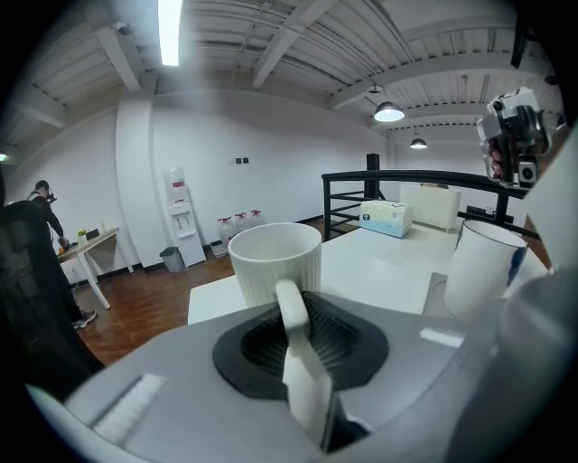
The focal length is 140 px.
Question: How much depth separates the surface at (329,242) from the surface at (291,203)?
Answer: ~2.33 m

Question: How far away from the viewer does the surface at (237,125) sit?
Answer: ~1.81 m

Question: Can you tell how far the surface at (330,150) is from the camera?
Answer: ~2.83 m

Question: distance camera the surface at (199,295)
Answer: ~0.18 m

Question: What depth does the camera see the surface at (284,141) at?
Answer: ~2.29 m

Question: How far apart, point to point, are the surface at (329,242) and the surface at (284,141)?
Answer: ~2.59 m

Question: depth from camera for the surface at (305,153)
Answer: ~2.55 m

